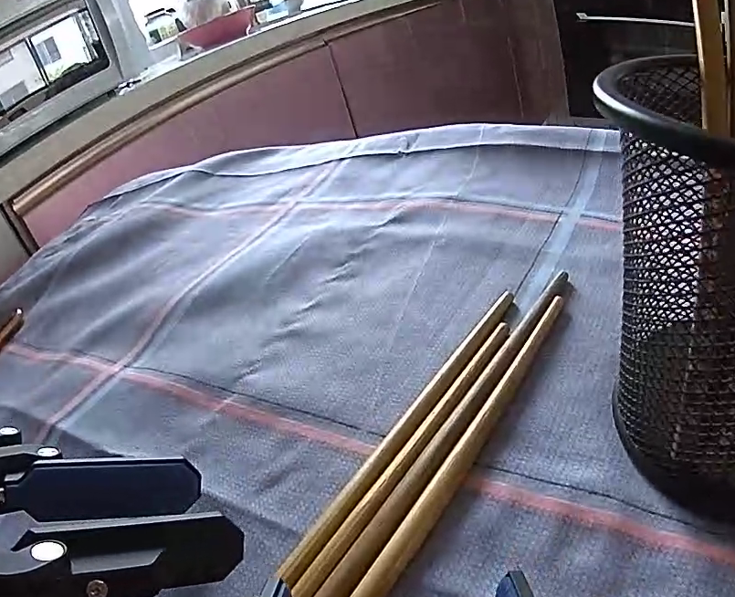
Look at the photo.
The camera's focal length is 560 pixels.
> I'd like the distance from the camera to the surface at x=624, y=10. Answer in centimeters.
Approximately 185.5 cm.
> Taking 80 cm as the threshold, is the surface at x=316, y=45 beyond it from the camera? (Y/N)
Y.
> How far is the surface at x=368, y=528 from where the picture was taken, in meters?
Approximately 0.138 m.
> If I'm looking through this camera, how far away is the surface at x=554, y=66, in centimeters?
Approximately 216.1 cm.
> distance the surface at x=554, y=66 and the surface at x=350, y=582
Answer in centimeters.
Approximately 243.6 cm.
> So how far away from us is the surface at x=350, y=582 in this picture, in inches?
Approximately 5.0 in.
